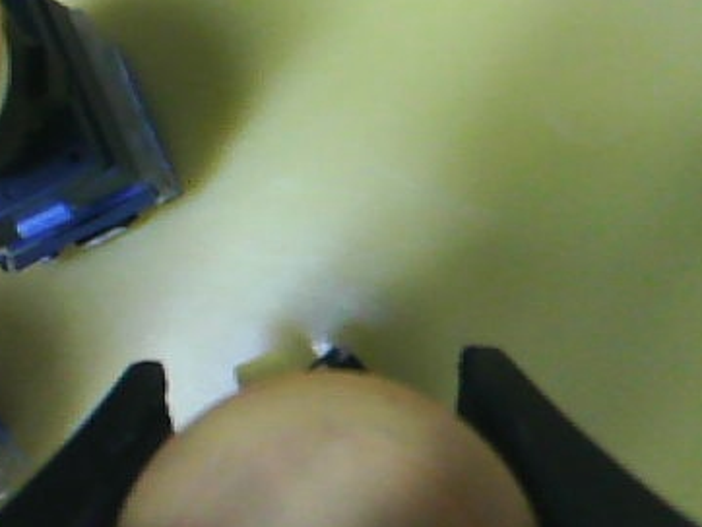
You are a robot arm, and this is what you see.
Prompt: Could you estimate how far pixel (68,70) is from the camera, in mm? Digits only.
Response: 135

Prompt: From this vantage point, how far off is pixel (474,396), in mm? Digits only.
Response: 104

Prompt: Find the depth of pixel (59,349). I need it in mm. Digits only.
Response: 173

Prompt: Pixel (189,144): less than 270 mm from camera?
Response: Yes.

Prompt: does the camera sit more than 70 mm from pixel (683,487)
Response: Yes.

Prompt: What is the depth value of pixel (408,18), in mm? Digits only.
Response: 169

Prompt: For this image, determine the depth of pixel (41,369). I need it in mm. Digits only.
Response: 173

